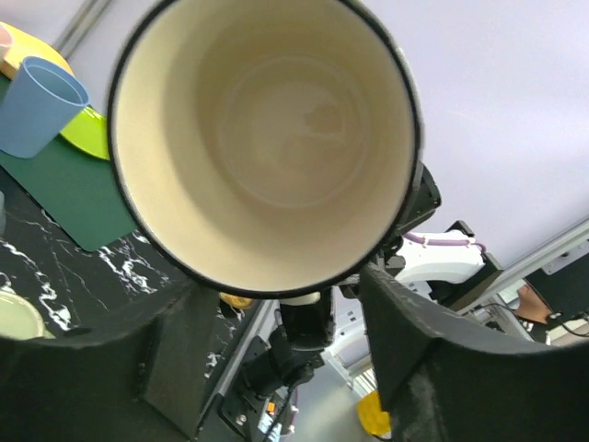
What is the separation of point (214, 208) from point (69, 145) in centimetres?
64.0

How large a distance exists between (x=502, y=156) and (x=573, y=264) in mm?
361

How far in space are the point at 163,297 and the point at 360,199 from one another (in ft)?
0.216

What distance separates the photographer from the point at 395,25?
2.272 ft

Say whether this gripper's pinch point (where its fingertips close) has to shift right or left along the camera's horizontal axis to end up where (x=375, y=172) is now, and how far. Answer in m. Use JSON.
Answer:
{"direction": "right", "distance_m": 0.026}

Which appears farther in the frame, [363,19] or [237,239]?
[237,239]

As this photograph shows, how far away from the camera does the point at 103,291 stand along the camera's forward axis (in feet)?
1.616

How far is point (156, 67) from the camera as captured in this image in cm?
9.9

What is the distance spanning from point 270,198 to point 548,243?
2.761 ft

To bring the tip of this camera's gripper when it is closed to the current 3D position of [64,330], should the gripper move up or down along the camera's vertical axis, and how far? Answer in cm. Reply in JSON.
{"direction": "down", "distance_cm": 10.5}

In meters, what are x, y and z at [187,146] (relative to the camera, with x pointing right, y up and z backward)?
(-0.036, 0.025, -0.118)

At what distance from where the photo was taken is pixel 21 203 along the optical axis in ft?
1.571

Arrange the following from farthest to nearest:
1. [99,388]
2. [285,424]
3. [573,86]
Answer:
[573,86], [285,424], [99,388]

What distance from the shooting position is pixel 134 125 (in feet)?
0.324

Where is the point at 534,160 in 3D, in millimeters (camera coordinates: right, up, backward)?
(485, 130, -722)

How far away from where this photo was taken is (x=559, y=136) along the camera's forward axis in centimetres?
70.2

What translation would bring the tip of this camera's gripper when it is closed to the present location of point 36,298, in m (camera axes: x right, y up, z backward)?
(-0.301, -0.067, -0.265)

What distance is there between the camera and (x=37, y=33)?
0.747 metres

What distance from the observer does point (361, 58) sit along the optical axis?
9.8 centimetres

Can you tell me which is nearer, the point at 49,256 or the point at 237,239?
the point at 237,239

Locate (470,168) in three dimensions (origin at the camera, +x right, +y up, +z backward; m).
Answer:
(0.366, 0.116, -0.746)

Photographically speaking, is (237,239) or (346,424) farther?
(346,424)

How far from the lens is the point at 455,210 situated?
30.55 inches

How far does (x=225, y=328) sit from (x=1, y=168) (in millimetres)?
419

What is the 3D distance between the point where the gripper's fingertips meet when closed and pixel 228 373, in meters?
0.489

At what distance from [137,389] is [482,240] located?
84.6 centimetres

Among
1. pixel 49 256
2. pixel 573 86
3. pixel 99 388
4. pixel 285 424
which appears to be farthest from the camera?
pixel 573 86
